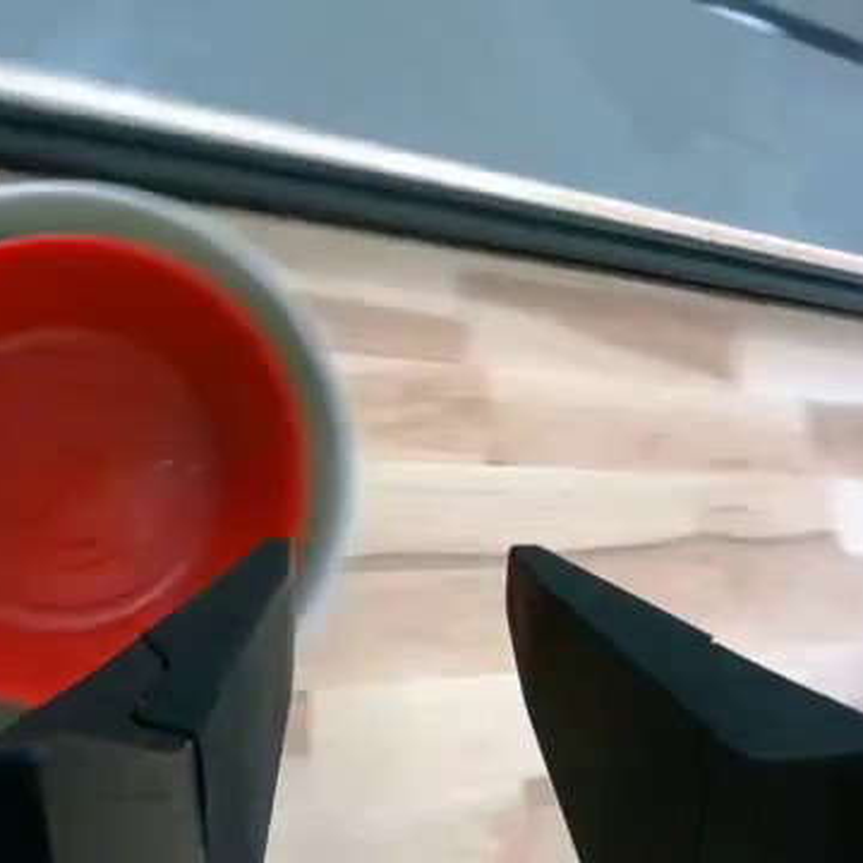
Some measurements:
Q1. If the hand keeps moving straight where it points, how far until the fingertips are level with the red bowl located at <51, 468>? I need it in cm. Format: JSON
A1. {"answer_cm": 13.6}

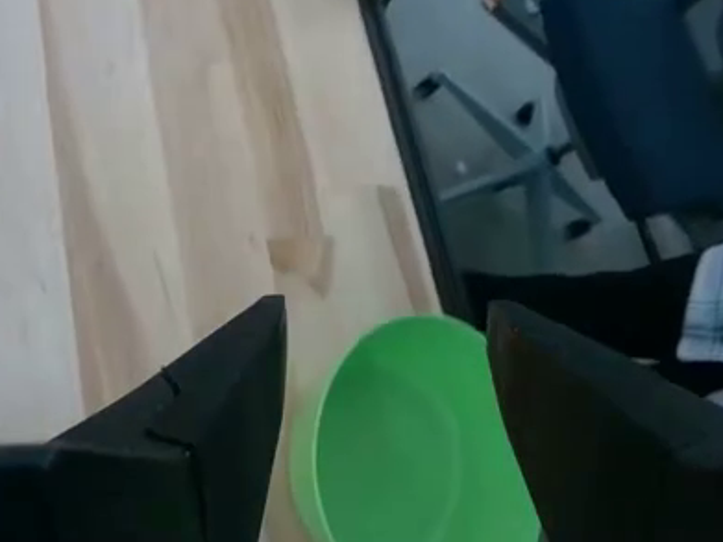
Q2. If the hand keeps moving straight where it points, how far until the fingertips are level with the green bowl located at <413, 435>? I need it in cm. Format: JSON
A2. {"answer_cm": 14.8}

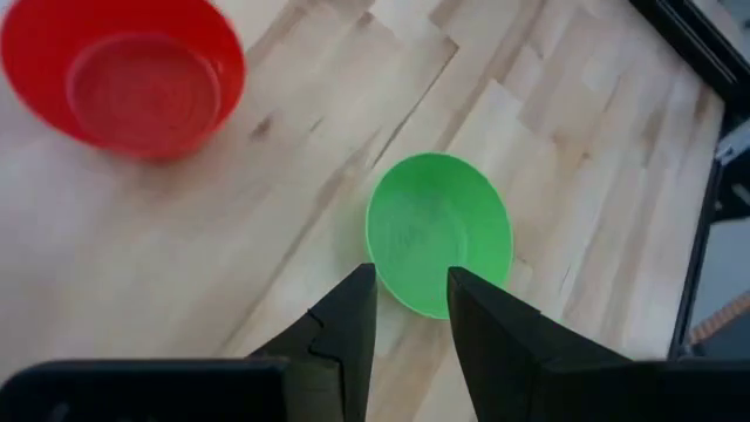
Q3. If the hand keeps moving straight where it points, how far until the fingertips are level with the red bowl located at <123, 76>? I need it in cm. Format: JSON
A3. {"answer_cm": 17.3}

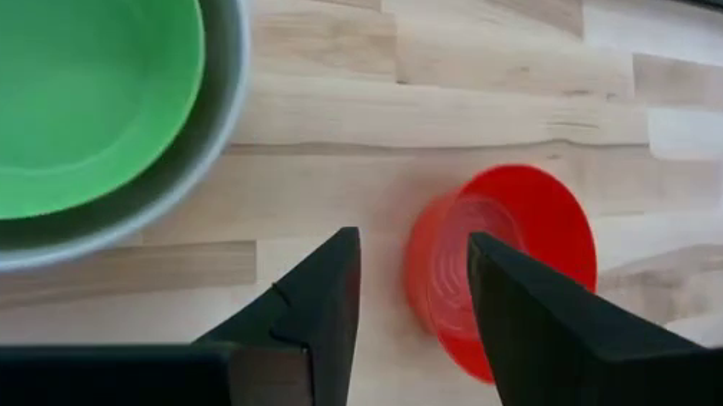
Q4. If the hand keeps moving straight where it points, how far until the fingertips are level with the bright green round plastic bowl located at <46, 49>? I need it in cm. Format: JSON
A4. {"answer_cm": 10.4}

